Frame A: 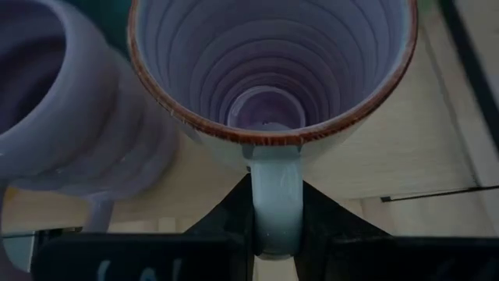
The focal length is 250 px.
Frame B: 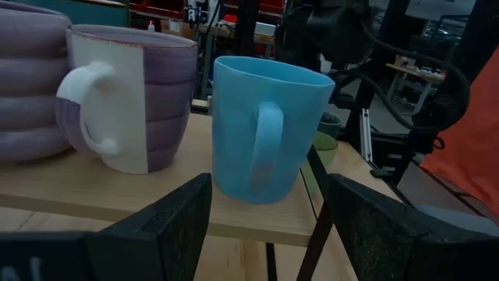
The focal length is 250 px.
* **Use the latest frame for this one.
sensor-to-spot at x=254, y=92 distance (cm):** 15
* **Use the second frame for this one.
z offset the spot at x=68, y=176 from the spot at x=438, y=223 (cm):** 12
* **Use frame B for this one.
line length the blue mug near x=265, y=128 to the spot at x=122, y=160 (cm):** 12
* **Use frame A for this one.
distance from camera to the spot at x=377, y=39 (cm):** 8
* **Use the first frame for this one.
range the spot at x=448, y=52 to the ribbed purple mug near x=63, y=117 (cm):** 23
